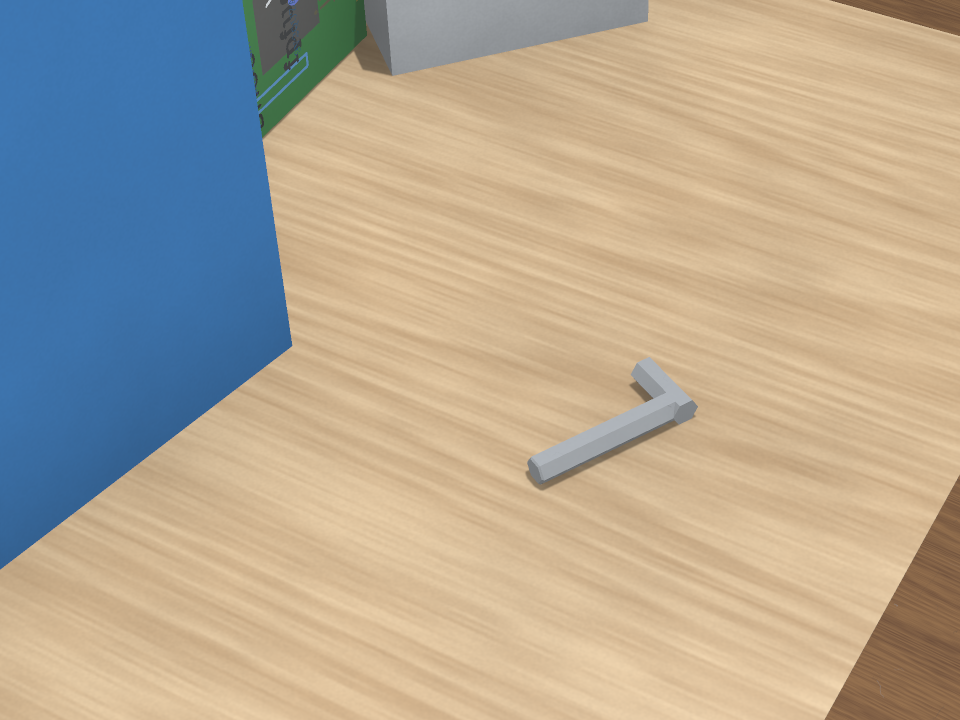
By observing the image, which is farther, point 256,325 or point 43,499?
point 256,325

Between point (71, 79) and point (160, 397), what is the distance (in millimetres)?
79

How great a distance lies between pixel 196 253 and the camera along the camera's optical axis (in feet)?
1.199

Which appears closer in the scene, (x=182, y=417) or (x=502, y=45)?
(x=182, y=417)

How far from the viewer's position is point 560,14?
0.476m

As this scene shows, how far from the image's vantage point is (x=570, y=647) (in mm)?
344

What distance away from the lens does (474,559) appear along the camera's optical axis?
0.359 m

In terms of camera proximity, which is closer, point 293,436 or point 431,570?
point 431,570

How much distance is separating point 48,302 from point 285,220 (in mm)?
102

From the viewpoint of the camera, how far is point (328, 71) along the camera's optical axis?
0.473 meters

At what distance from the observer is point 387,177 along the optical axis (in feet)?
1.455

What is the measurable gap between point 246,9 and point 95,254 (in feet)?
0.352

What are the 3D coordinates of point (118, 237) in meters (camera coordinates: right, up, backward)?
(-0.066, 0.022, -0.346)

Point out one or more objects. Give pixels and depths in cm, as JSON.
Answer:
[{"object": "hex key", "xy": [620, 426], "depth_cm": 37.5}]

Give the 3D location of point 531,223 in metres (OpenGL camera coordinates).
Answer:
(0.012, 0.031, -0.430)

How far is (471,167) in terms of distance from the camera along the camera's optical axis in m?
0.445

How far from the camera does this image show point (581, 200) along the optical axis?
43.5 centimetres

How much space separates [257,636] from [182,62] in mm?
104
